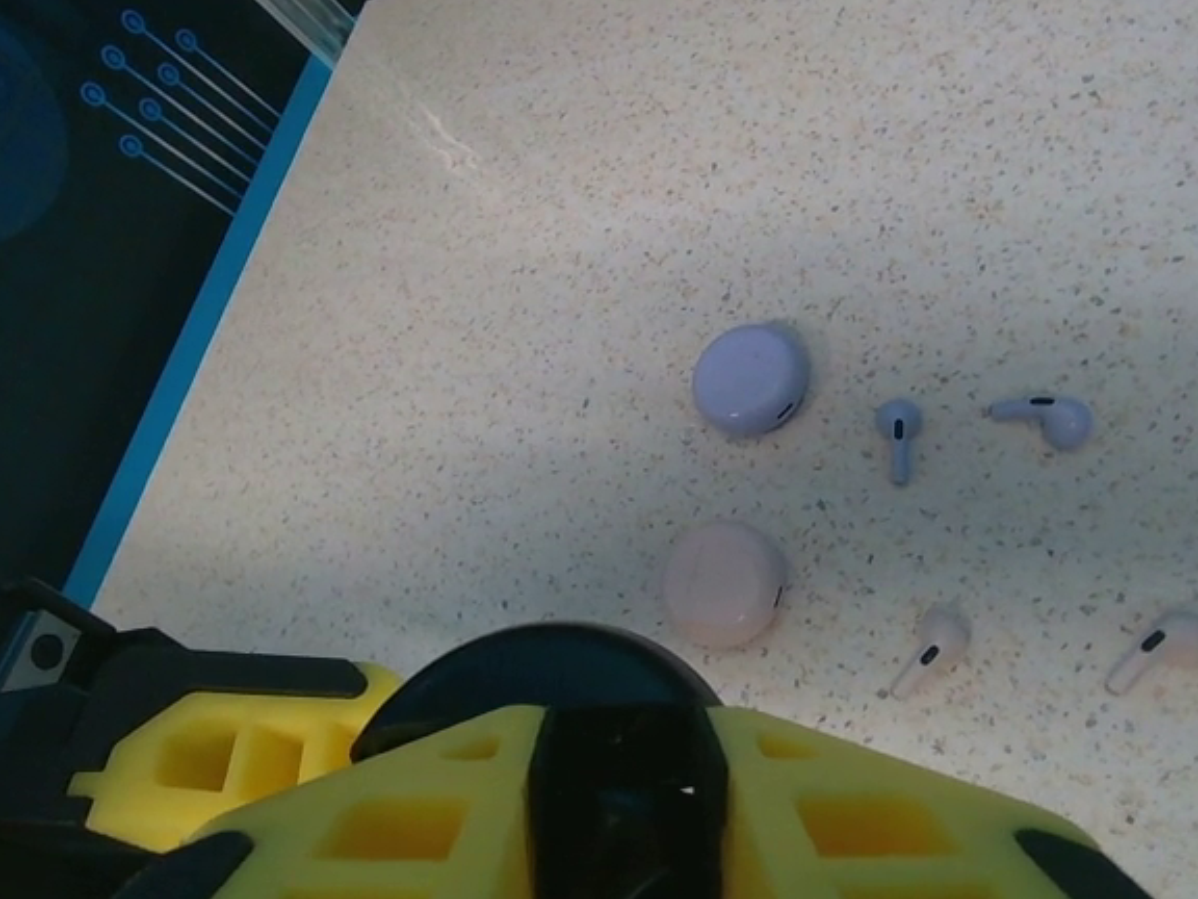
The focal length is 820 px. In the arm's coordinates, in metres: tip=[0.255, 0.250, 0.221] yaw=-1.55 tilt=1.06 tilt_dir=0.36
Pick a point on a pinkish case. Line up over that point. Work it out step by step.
Pinkish case: pixel (726, 585)
Spot straight below the gripper: (626, 747)
Offset right in the image ≈ -0.067 m, ignoring height (the point only appears right of the landing spot because of the viewpoint)
Offset up in the image ≈ 0.087 m
Image right, in the arm's axes = (cos(yaw), sin(yaw)) = (cos(-1.55), sin(-1.55)) = (0.021, -1.000)
Image up, in the arm's axes = (-sin(yaw), cos(yaw)) = (1.000, 0.021)
Move = offset right × image right + offset up × image up = -0.067 × (0.021, -1.000) + 0.087 × (1.000, 0.021) = (0.086, 0.069) m
New position = tip + move = (0.255, 0.250) + (0.086, 0.069) = (0.341, 0.319) m
Distance to move = √(0.086² + 0.069²) = 0.110 m
Lined up to begin with (within 0.02 m)? 0.110 ≥ 0.02, so no
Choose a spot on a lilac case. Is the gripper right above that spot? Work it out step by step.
Lilac case: pixel (751, 379)
Spot straight below the gripper: (626, 747)
Offset right in the image ≈ -0.048 m, ignoring height (the point only appears right of the landing spot because of the viewpoint)
Offset up in the image ≈ 0.173 m
Image right, in the arm's axes = (cos(yaw), sin(yaw)) = (cos(-1.55), sin(-1.55)) = (0.021, -1.000)
Image up, in the arm's axes = (-sin(yaw), cos(yaw)) = (1.000, 0.021)
Move = offset right × image right + offset up × image up = -0.048 × (0.021, -1.000) + 0.173 × (1.000, 0.021) = (0.172, 0.052) m
New position = tip + move = (0.255, 0.250) + (0.172, 0.052) = (0.427, 0.302) m
Distance to move = √(0.172² + 0.052²) = 0.180 m
Lined up (within 0.02 m)? 0.180 ≥ 0.02, so no
